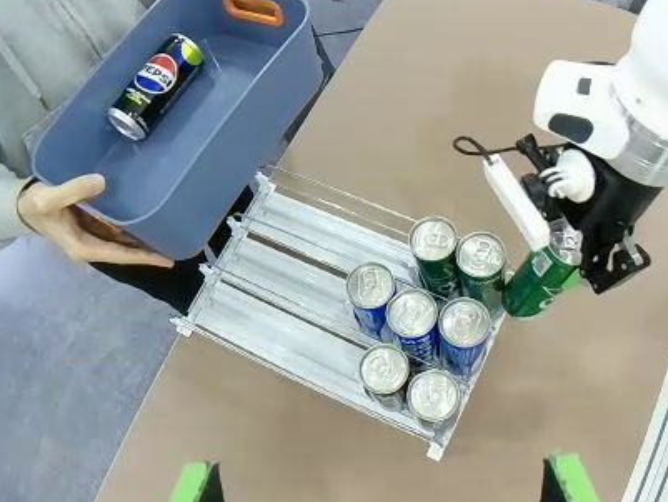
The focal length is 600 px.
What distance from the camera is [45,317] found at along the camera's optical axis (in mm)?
1880

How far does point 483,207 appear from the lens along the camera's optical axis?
778 millimetres

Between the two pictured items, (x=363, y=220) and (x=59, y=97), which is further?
(x=363, y=220)

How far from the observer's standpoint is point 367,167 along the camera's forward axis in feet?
2.734

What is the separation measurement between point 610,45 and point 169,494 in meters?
0.924

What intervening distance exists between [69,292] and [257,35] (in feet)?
5.008

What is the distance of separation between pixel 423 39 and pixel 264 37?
34.8 cm

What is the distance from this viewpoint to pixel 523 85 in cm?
84.7

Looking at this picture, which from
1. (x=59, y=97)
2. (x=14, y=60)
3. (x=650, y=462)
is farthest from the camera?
(x=650, y=462)

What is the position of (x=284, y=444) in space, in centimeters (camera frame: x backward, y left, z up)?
(-70.1, 6.3, -23.3)

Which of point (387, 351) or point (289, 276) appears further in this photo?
point (289, 276)

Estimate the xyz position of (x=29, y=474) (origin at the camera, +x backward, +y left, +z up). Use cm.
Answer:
(-166.3, 99.3, -69.5)

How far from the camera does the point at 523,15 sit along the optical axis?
2.963 feet

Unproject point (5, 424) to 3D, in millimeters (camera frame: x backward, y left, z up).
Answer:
(-1748, 1111, -559)

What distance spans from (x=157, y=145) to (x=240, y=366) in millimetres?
294

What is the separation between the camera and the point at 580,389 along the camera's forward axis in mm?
662

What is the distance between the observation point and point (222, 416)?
72.9 cm

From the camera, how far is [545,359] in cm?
68.5

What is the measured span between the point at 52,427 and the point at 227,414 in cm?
129.8

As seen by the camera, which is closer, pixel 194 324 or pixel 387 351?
pixel 387 351

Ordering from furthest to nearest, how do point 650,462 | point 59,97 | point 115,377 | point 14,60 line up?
1. point 115,377
2. point 650,462
3. point 59,97
4. point 14,60

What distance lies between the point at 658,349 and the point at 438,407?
31.6cm

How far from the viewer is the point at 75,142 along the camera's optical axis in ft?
1.974
